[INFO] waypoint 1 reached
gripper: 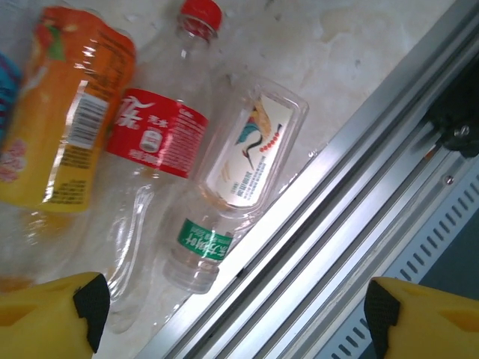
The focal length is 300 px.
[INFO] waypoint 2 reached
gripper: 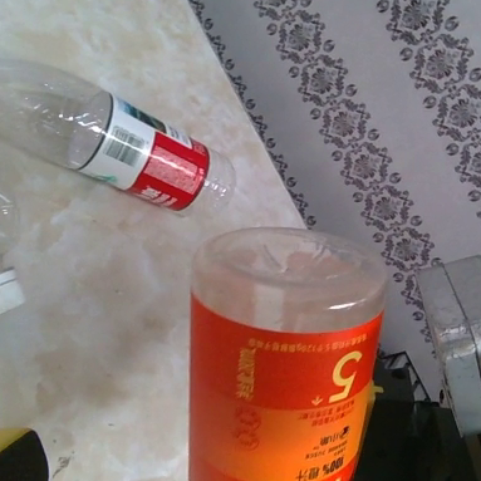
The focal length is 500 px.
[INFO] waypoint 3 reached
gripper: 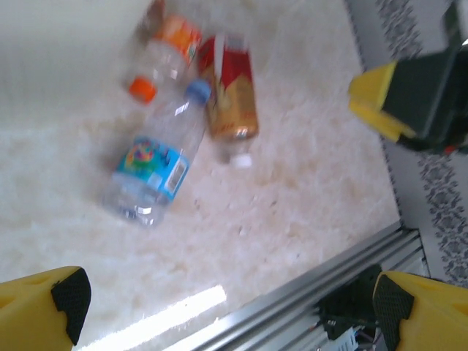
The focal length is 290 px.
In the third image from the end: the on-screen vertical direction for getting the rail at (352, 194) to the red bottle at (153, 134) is up
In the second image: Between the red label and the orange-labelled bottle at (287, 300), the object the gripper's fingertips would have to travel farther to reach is the red label.
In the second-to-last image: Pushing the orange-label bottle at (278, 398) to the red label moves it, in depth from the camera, farther
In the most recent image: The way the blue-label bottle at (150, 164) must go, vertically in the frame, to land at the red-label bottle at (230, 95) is up.
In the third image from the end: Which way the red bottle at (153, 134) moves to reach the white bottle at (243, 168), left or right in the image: right.
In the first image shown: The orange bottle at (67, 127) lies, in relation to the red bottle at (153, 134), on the left side of it in the image.
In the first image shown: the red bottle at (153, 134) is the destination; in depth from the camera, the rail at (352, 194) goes closer
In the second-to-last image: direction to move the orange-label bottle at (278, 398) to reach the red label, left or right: left
